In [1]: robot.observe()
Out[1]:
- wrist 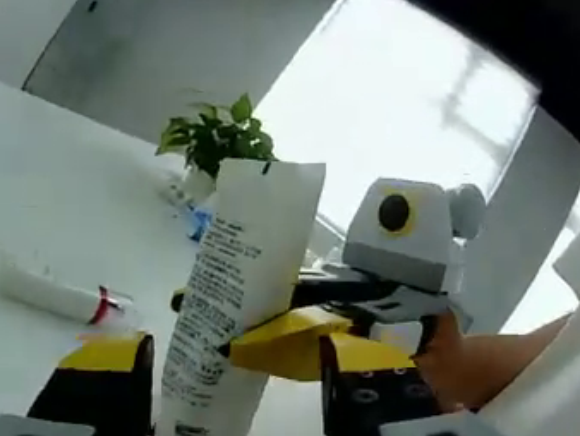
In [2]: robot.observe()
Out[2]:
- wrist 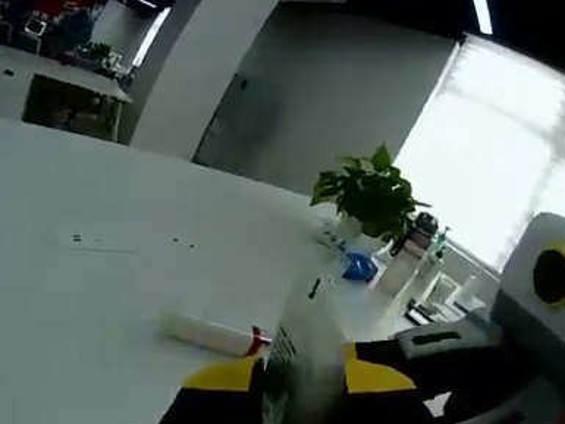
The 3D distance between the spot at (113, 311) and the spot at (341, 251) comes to 0.65 m.
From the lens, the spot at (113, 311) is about 0.33 m away.
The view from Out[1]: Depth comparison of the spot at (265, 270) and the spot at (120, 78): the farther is the spot at (120, 78).
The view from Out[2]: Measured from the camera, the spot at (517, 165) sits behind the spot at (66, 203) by 1.37 m.
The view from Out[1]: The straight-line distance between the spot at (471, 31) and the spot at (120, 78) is 2.91 m.
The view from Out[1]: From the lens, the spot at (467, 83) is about 2.36 m away.
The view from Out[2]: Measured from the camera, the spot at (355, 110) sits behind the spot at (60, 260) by 2.30 m.
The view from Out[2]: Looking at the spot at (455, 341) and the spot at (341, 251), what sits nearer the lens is the spot at (455, 341).
